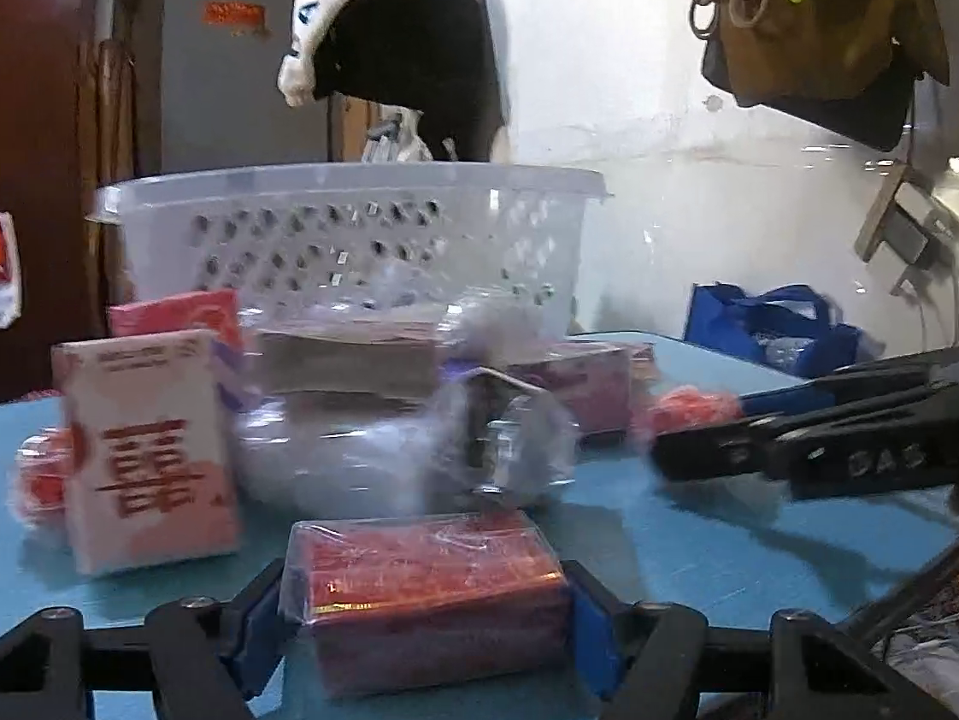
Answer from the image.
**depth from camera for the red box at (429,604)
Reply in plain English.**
Estimated at 121 millimeters.

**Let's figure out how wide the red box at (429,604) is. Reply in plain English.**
37 millimeters wide.

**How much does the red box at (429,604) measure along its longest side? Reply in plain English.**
About 55 millimeters, I think.

